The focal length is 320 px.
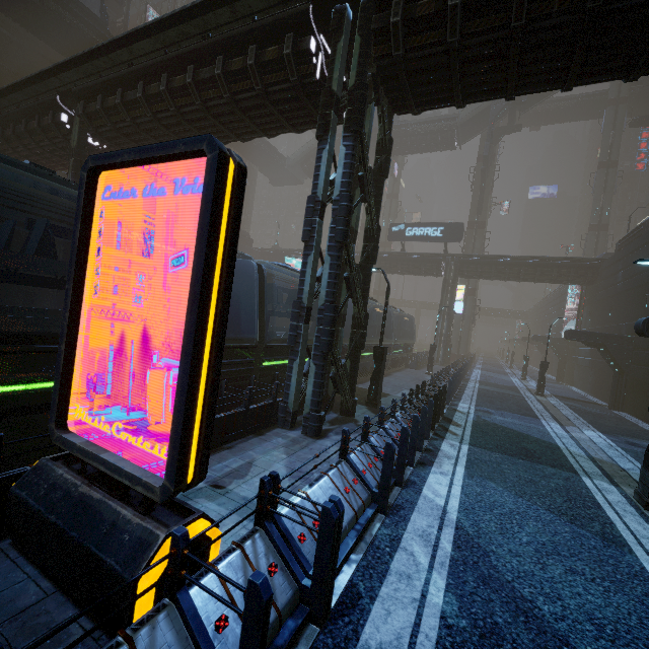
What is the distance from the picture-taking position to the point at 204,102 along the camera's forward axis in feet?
37.9

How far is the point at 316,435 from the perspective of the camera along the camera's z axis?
28.9 feet

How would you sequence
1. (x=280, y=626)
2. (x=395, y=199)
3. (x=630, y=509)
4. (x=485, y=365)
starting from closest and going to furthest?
(x=280, y=626), (x=630, y=509), (x=485, y=365), (x=395, y=199)

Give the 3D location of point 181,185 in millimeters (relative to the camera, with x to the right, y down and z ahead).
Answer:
(-19926, -19363, 45062)

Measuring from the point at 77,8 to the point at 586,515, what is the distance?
4202 cm

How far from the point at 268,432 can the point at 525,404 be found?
661 inches

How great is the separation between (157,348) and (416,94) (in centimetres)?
1000

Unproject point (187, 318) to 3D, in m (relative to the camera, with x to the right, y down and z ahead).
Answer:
(-1.35, -0.05, 3.18)

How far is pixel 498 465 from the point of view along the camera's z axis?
873cm

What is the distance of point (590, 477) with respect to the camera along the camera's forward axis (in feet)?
29.0

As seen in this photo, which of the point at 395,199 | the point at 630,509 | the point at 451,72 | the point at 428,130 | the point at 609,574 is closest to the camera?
the point at 609,574

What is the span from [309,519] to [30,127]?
2252cm

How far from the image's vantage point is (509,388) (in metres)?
24.7

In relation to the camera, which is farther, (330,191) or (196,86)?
(196,86)

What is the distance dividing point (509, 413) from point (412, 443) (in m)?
10.6

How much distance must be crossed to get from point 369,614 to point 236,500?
2.73 metres

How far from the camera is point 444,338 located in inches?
1403

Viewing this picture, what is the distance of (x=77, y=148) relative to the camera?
48.6ft

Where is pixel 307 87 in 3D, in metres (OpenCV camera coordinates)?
(-0.51, -7.21, 9.88)

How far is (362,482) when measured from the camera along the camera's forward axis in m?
5.81

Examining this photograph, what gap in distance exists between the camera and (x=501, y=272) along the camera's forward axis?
3338 centimetres

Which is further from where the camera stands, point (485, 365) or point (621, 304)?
point (485, 365)

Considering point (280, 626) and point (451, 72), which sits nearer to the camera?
point (280, 626)
